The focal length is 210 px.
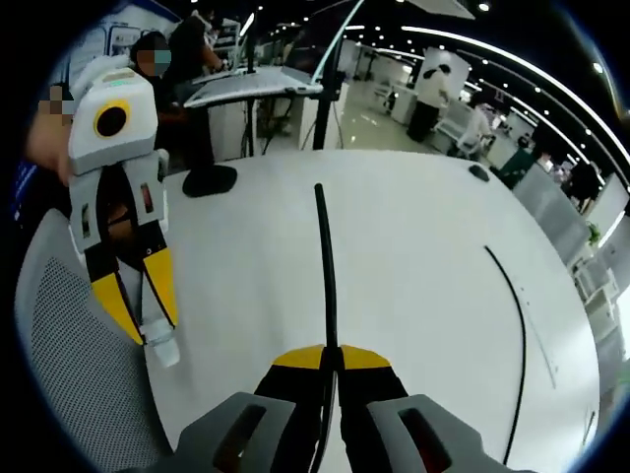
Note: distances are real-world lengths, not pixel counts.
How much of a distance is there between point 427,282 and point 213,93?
0.50 m

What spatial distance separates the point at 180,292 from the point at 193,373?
9.6 cm

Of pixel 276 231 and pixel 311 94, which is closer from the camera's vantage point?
pixel 276 231

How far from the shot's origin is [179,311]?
181 millimetres

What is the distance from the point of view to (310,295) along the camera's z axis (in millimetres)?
226

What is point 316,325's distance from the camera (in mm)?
205

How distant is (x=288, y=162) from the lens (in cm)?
38.9

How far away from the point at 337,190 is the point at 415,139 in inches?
127.89

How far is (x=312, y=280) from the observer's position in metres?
0.24

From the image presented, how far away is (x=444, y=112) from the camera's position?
2192 mm

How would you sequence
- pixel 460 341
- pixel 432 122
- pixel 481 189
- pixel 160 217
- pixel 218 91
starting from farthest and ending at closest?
1. pixel 432 122
2. pixel 481 189
3. pixel 218 91
4. pixel 460 341
5. pixel 160 217

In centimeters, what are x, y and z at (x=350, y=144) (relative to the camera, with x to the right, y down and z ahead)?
(31.4, -120.2, 226.9)

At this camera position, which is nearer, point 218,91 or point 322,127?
point 218,91

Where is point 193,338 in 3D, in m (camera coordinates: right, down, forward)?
(-0.136, 0.096, 0.168)

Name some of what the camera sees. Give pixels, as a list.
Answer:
- cable [326,256]

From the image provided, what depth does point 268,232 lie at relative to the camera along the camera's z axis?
271mm

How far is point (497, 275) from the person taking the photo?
11.63 inches

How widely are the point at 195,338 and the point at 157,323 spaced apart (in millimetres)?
100
